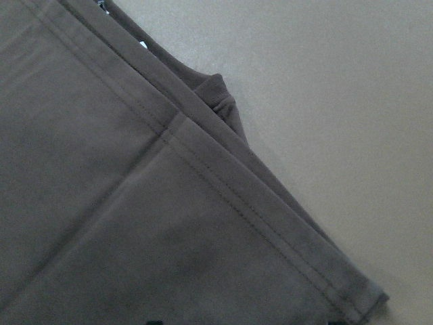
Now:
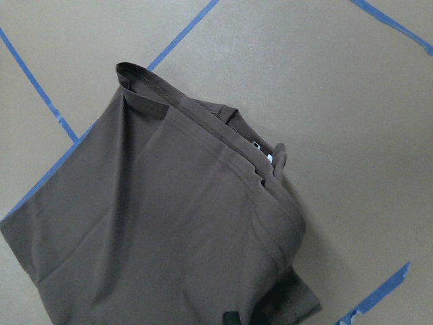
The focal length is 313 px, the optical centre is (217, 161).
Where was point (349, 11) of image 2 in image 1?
out of view
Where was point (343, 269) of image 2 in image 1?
out of view
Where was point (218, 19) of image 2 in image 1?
out of view
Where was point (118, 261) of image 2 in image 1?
out of view
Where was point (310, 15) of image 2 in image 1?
out of view
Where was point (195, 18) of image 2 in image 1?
out of view
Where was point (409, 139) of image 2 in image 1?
out of view
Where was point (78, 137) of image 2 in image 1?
out of view
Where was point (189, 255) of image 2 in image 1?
out of view
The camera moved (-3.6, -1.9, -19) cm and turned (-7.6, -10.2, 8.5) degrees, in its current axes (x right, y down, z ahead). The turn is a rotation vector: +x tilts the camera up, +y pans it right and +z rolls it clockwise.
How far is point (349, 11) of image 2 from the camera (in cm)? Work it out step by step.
In image 1: out of view, so can't triangulate
Depth by eye ~ 37.8 cm
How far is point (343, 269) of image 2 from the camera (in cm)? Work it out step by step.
In image 1: out of view, so can't triangulate
Depth by eye ~ 32.6 cm
